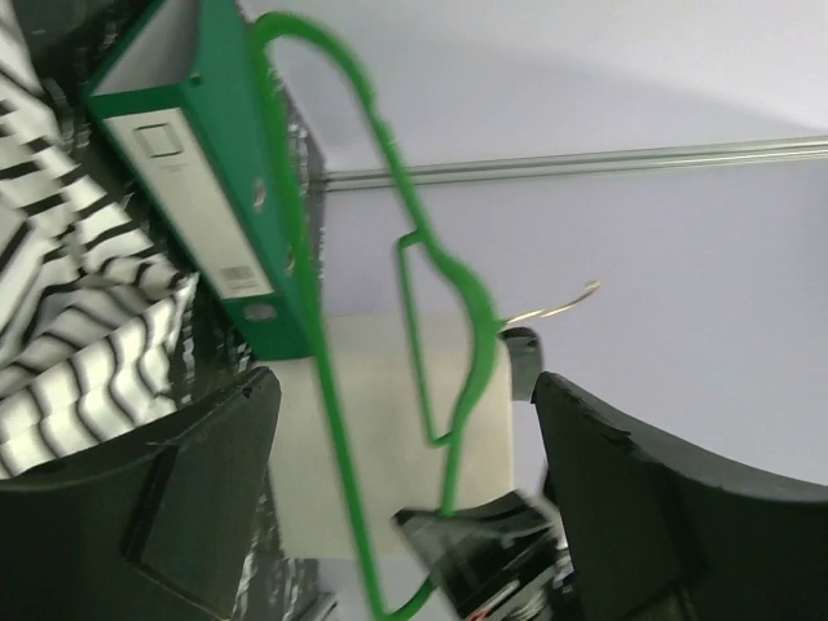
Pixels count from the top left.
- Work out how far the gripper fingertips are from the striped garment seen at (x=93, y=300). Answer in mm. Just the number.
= 199
